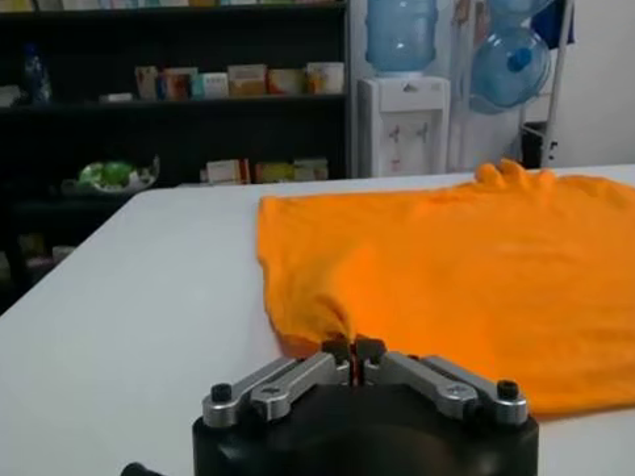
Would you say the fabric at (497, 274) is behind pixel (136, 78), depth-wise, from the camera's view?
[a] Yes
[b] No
b
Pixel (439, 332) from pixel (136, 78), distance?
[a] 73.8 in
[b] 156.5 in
a
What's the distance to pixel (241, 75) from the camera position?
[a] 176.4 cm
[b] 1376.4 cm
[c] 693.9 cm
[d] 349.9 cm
a
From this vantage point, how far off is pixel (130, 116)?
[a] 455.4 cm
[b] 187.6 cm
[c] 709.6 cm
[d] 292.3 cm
b
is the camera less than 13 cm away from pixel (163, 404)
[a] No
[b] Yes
a
